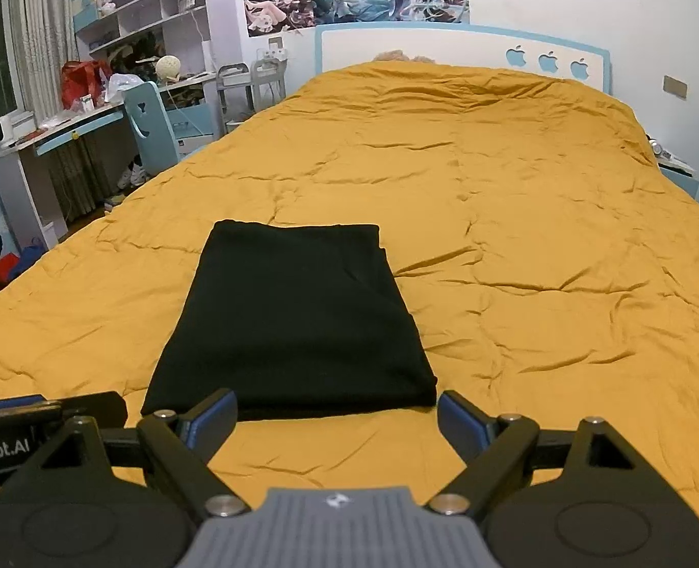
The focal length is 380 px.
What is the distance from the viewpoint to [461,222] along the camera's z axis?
1.981 ft

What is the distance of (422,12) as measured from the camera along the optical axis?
5.264 ft

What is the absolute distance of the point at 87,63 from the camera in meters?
1.826

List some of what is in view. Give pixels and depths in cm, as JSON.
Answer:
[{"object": "cluttered desk", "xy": [62, 130], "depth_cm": 160.7}, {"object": "quilt", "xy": [547, 267], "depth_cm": 48.6}]

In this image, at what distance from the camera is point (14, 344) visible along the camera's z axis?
1.097 feet

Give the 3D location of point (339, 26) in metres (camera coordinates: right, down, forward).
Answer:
(-0.044, -1.409, 1.745)

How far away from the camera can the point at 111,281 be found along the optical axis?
46.2cm

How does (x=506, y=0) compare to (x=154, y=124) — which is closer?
(x=154, y=124)

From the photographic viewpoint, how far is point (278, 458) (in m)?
0.244

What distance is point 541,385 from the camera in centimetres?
31.4

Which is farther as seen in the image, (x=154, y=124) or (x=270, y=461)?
(x=154, y=124)

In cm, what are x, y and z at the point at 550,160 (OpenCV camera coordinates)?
(58.5, -36.6, 96.5)

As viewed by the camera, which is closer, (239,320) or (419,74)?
(239,320)

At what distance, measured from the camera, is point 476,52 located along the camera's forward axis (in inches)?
63.85

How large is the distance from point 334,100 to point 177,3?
4.465ft

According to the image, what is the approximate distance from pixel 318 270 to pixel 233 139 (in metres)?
0.870

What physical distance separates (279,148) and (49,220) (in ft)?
6.816

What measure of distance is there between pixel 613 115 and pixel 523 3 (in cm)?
74.5
